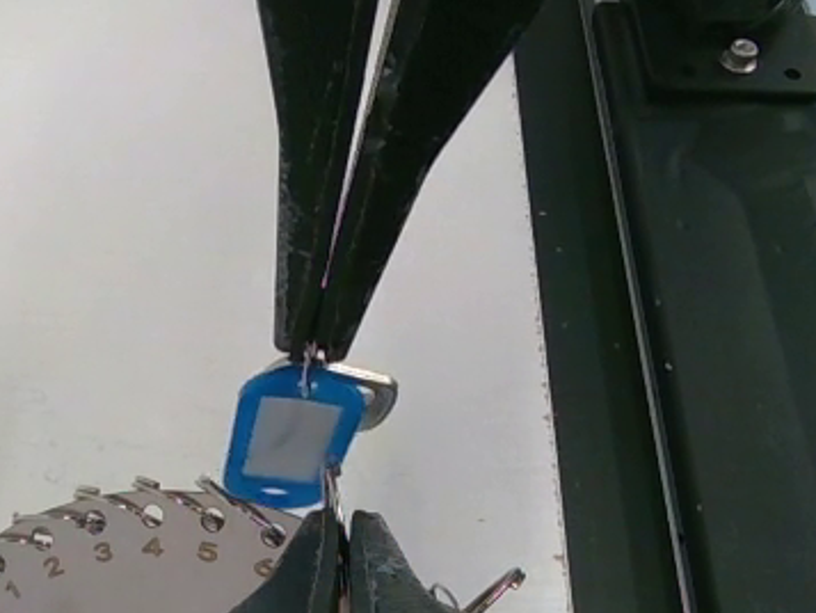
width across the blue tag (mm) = 19
